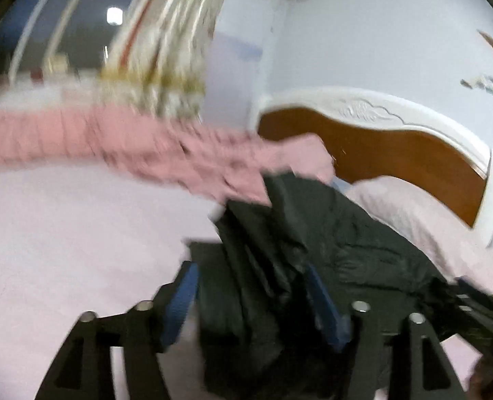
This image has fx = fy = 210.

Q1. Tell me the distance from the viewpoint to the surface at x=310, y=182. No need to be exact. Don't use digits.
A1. seven inches

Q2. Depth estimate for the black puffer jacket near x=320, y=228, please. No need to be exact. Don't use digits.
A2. six inches

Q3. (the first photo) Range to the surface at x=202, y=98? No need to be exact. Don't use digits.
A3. forty-five inches

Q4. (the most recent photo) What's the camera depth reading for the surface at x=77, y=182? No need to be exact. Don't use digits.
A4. seventeen inches

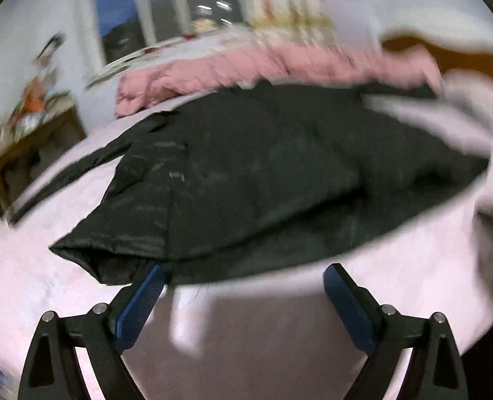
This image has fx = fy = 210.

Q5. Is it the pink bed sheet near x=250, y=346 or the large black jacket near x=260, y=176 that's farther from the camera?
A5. the large black jacket

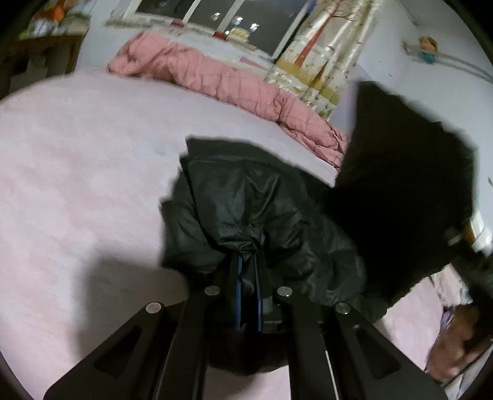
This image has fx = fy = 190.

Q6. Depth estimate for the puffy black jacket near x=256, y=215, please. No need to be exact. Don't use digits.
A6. five inches

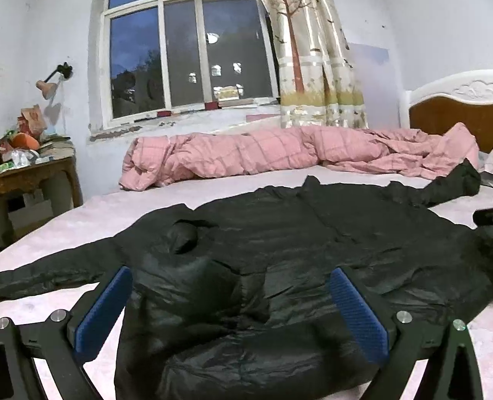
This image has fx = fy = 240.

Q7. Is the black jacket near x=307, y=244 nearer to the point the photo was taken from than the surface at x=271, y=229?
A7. yes

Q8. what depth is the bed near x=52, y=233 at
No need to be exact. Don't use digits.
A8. nineteen inches

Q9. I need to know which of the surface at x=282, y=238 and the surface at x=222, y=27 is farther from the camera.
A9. the surface at x=222, y=27

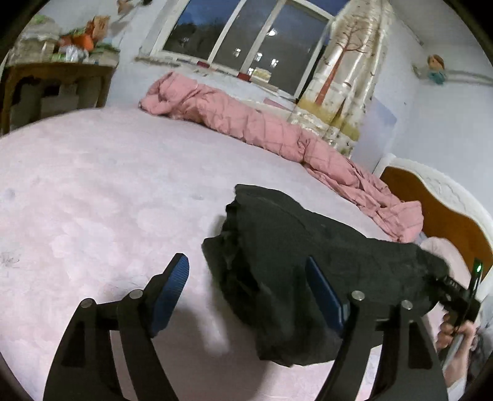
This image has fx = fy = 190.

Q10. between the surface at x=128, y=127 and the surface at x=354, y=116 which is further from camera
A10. the surface at x=354, y=116

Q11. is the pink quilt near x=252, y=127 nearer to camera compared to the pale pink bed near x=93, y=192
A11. no

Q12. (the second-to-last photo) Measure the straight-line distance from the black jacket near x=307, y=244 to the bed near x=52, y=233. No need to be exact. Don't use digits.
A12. twenty-six inches

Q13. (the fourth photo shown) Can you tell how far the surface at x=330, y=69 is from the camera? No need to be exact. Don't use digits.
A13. forty-six inches

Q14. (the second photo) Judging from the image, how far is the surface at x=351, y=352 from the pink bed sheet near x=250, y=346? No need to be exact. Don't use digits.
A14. two inches

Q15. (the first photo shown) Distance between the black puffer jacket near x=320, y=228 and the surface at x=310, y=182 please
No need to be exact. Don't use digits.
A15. two inches

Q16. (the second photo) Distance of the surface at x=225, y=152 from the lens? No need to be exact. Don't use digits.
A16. ten inches

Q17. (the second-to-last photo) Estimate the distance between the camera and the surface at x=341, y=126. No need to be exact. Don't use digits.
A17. fifty-two inches

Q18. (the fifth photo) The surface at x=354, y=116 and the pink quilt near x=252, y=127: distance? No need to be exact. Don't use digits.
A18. thirty-one inches

